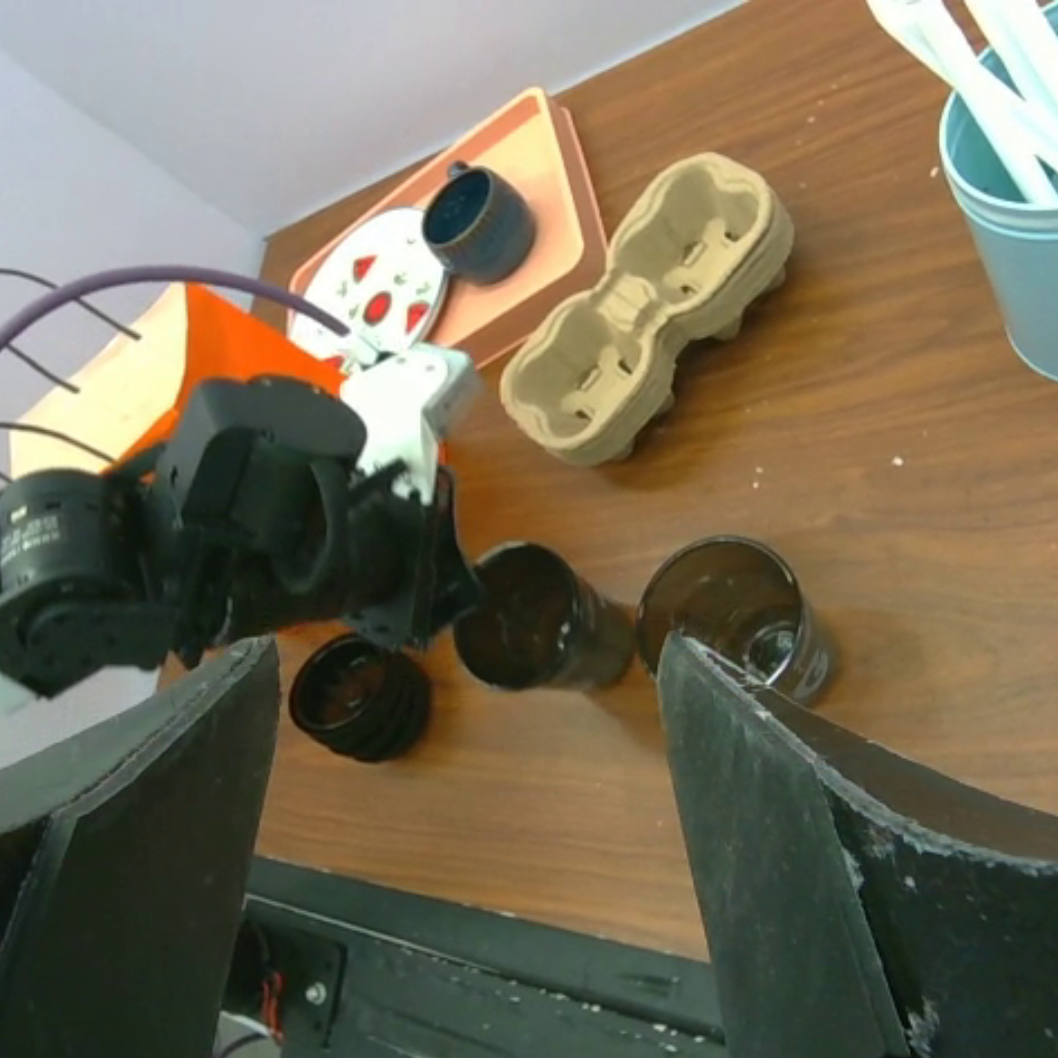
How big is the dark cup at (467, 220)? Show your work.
Actual size ≈ 9.6 cm
Edge pixels: (431, 200), (527, 253)
Size in pixels = √((527 - 431)² + (253 - 200)²) = 110 px
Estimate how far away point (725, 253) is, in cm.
53.5
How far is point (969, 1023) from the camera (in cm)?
6.1
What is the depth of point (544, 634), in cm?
56.6
